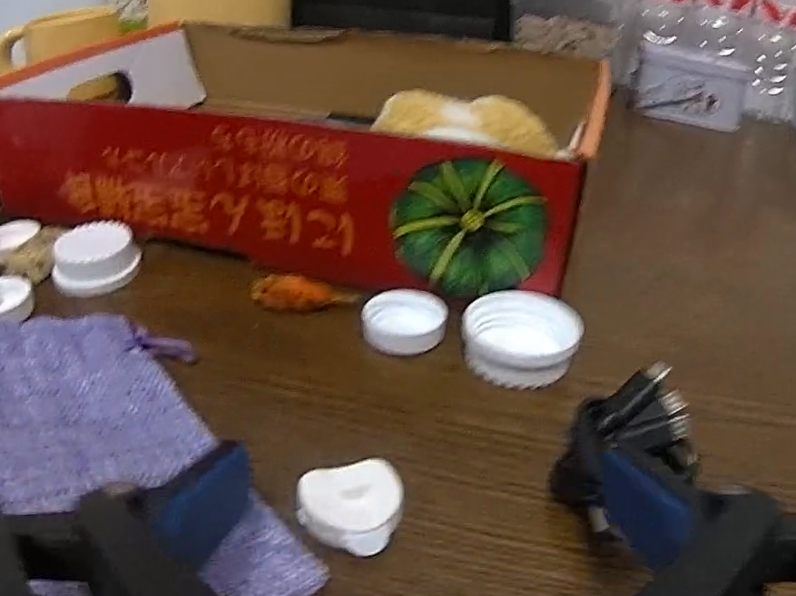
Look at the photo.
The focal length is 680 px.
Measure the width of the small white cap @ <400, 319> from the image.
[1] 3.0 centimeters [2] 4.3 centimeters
1
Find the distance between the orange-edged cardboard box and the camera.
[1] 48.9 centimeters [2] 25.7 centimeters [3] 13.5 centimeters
2
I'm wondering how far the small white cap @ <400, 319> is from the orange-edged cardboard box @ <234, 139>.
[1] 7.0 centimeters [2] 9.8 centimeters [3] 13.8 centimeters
2
